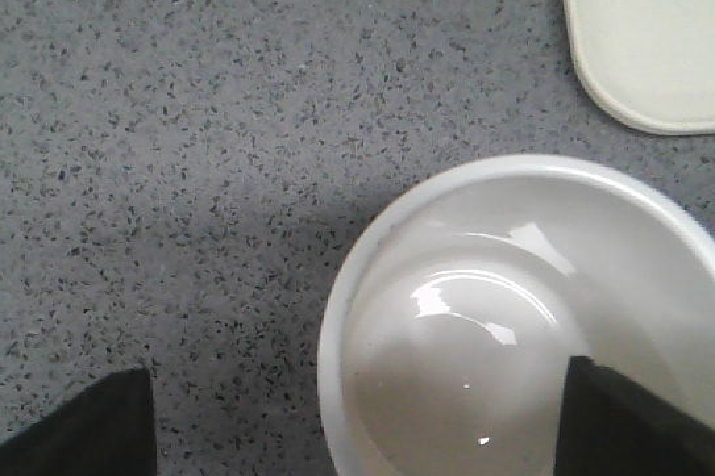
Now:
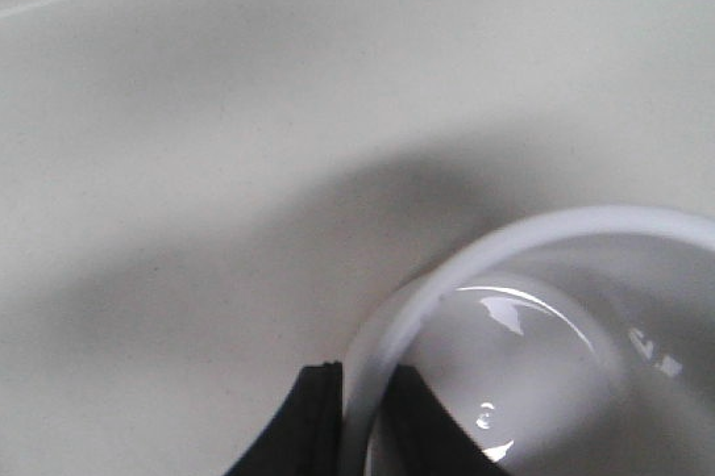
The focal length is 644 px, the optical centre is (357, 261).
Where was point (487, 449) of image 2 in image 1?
out of view
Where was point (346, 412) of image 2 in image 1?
on the gripper
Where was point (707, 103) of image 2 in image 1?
out of view
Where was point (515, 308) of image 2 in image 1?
out of view
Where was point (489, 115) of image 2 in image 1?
out of view
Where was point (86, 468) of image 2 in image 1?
out of view
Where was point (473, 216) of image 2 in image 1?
out of view
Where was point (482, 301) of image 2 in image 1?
out of view
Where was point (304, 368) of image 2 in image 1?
on the gripper
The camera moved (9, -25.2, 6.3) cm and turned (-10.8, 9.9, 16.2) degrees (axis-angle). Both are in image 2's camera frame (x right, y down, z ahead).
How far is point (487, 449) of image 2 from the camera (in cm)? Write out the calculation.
Same point in image 1: out of view, so can't triangulate
Depth: about 17.8 cm
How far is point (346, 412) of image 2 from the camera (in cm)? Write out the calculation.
Same point in image 1: it moves with the camera, so can't triangulate
Depth: about 10.7 cm
